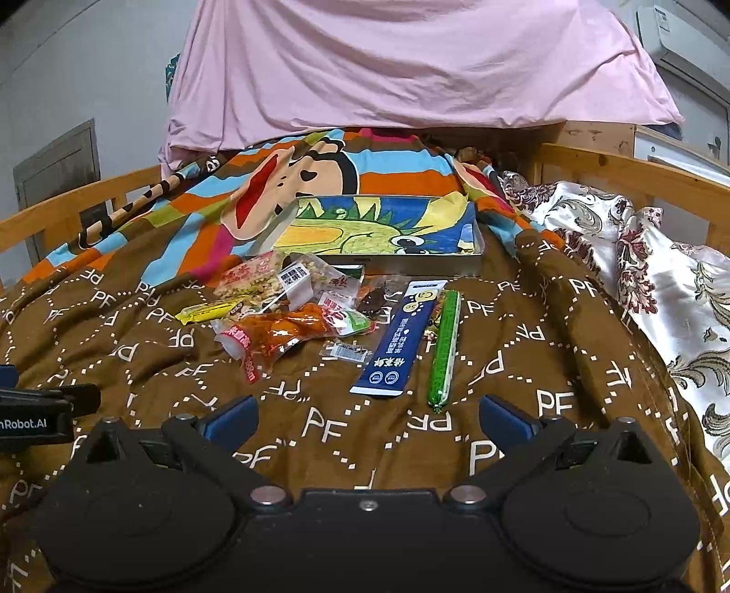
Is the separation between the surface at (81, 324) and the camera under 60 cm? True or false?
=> true
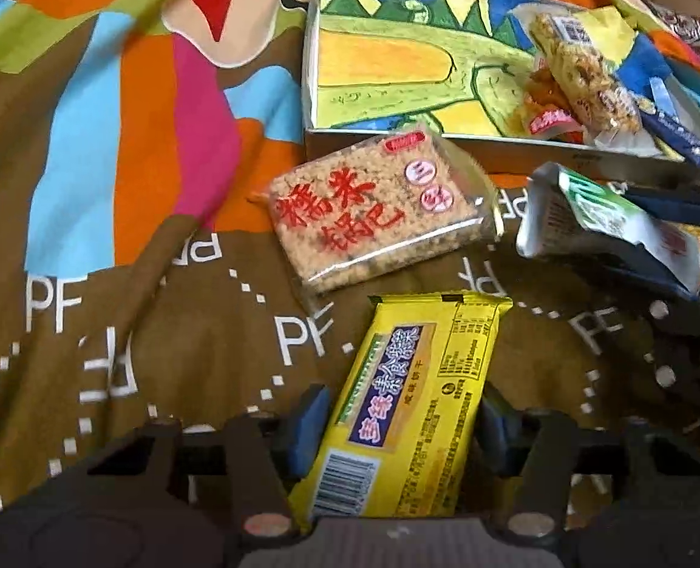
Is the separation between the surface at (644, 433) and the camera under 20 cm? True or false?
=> true
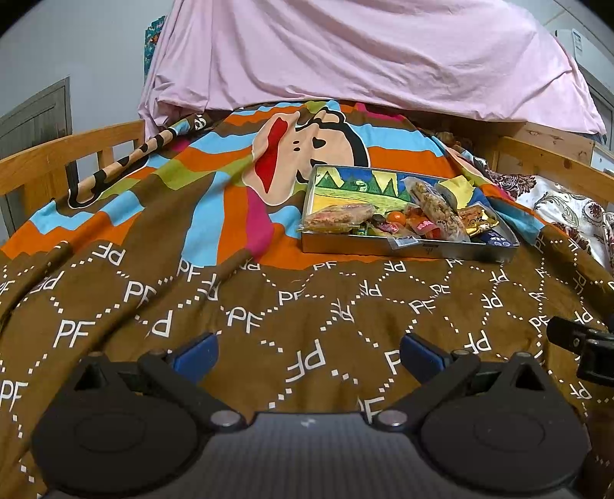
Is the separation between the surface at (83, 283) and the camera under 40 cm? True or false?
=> true
